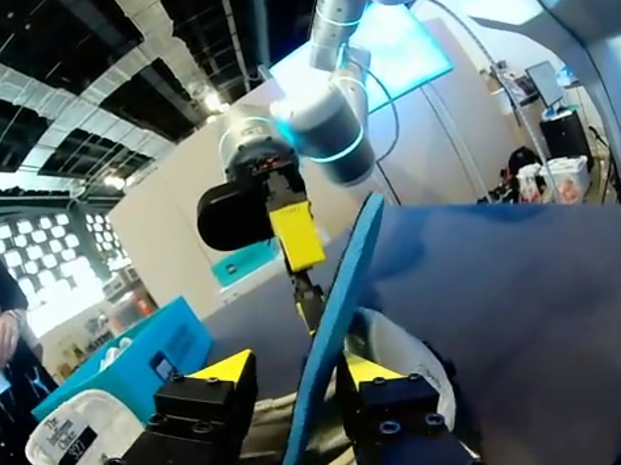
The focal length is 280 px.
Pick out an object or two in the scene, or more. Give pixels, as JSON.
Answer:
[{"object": "blue insole", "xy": [333, 306]}]

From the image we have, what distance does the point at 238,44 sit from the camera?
4592 mm

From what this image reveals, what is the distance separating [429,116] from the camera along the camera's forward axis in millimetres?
2143

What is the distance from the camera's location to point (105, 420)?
0.318 ft

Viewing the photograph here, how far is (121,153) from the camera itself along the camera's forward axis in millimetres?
5511

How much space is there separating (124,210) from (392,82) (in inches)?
97.54

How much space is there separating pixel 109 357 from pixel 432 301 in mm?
626

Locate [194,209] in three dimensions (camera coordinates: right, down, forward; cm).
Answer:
(-96.9, -20.0, 218.0)

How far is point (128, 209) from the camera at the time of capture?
219.9 cm

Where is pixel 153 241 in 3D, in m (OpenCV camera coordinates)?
(-1.424, 0.064, 2.243)

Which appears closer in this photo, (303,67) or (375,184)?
(303,67)

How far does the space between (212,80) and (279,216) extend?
639.8 centimetres

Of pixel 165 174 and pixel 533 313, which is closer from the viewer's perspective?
pixel 533 313

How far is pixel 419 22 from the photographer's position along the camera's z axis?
129.2cm

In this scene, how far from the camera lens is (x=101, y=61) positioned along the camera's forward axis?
2.87 m

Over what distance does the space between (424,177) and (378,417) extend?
2418mm

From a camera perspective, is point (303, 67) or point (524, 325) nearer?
point (524, 325)

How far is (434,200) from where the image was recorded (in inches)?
88.92
